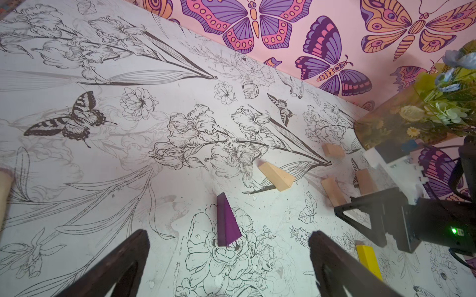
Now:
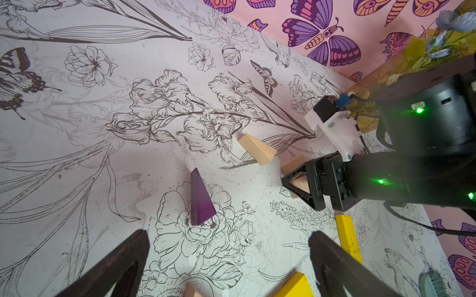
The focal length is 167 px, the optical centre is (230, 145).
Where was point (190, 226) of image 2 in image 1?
[217, 247]
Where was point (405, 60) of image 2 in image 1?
[416, 92]
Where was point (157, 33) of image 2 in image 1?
[189, 74]
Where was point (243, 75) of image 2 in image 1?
[261, 107]
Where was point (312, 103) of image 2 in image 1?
[326, 131]
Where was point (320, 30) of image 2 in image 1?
[331, 65]
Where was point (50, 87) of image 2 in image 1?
[109, 121]
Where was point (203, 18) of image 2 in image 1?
[226, 59]
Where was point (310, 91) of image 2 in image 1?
[324, 120]
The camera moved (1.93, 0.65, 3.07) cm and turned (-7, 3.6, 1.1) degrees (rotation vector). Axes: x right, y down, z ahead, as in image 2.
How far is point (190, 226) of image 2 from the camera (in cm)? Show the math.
Same point in image 1: (217, 247)
Lens distortion: small, but non-square pixels can throw off triangulation
Estimated depth ≈ 21.1 cm
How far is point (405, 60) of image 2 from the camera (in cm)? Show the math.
Same point in image 1: (416, 92)
Lens distortion: small
Without the rotation = (416, 92) rotated by (7, -3.6, -1.1) degrees = (401, 69)
Shift in y = 69 - 60 = 9 px, too small to triangulate
Estimated depth ≈ 41.5 cm
